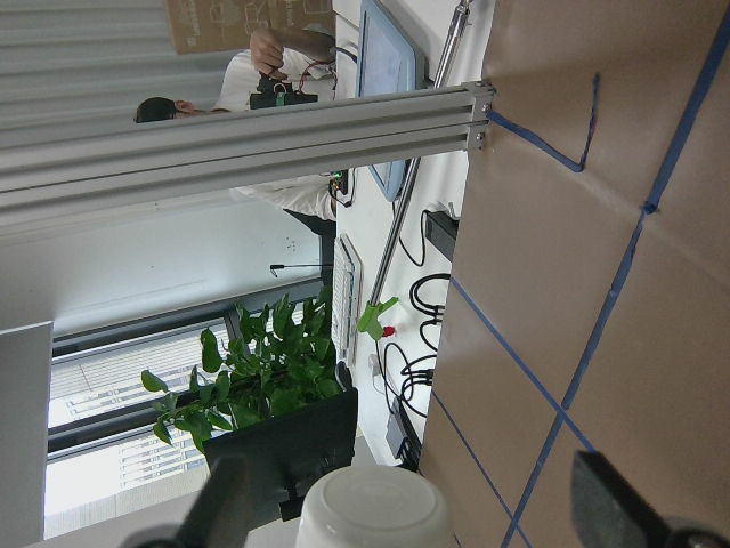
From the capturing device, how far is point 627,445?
0.475 meters

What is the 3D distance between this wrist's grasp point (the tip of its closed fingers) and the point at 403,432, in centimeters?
110.7

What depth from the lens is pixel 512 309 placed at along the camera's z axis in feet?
1.969

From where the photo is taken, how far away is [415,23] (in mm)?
811

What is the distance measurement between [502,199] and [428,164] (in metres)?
0.318

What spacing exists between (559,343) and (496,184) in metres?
0.179

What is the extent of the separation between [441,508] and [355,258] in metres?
1.122

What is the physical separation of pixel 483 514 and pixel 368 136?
0.598 meters

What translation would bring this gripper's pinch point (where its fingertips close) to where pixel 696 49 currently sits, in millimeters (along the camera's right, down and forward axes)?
(199, -202, 178)

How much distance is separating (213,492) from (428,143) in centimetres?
46.7

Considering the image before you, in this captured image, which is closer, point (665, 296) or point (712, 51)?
point (712, 51)

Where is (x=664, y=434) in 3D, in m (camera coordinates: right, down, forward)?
(0.243, 0.131, 0.433)

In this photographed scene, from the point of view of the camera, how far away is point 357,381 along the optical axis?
5.212 ft

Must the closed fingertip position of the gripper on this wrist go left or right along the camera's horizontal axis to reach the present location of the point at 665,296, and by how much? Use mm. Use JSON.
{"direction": "right", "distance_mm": 215}

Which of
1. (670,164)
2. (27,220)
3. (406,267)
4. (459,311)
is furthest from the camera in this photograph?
(406,267)

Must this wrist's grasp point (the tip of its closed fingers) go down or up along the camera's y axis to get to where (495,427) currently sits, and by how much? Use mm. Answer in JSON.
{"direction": "down", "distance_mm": 144}

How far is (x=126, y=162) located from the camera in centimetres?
43.6

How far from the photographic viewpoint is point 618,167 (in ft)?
1.367

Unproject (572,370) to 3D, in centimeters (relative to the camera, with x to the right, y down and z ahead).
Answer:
(20.3, 9.6, 52.6)

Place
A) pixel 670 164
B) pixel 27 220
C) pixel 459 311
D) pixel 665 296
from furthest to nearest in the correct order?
pixel 459 311 → pixel 27 220 → pixel 665 296 → pixel 670 164

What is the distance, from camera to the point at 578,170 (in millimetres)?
457

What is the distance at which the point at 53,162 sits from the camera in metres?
0.419

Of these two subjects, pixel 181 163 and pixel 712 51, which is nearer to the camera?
pixel 712 51

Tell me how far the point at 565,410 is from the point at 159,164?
0.458 metres

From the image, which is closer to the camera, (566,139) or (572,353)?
(566,139)

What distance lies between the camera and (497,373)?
0.661 m

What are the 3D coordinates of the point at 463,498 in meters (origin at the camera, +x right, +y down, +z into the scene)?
(0.154, 0.359, 0.851)
